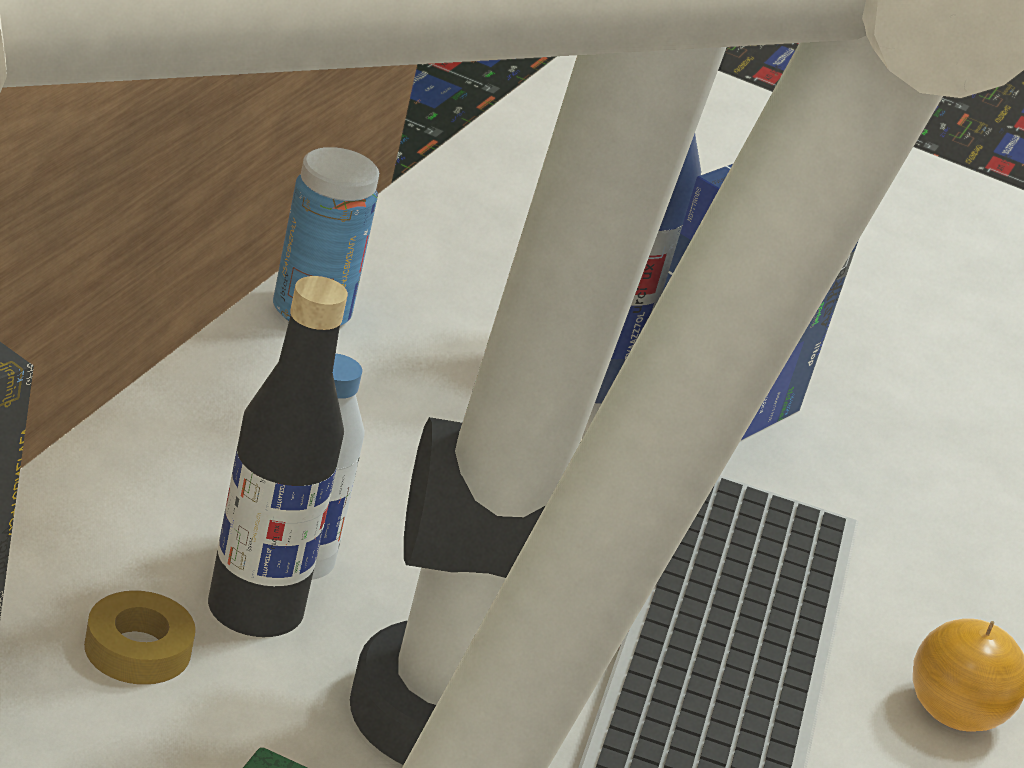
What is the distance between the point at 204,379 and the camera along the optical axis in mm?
1625

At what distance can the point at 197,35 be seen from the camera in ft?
2.420

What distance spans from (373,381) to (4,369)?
49.6 cm

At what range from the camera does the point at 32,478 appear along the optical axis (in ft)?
4.876

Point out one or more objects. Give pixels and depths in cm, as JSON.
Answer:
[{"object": "jar", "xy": [328, 224], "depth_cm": 165.7}]

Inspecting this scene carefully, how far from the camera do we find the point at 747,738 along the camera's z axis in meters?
1.399

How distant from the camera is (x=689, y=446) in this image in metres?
0.881

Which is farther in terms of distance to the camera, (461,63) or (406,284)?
(461,63)

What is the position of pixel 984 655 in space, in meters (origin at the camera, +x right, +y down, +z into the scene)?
(0.295, 0.170, 1.444)

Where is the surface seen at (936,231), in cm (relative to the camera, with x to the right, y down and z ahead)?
(38.3, -13.8, 208.5)

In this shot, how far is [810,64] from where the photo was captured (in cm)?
82.0

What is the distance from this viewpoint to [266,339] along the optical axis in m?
1.686

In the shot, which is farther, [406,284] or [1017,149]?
[1017,149]

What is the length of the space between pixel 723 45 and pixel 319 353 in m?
0.560

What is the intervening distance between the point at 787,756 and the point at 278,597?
0.321m

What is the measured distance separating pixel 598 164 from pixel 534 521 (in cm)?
25.6

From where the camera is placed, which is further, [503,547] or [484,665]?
[503,547]

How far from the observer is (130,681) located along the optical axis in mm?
1343
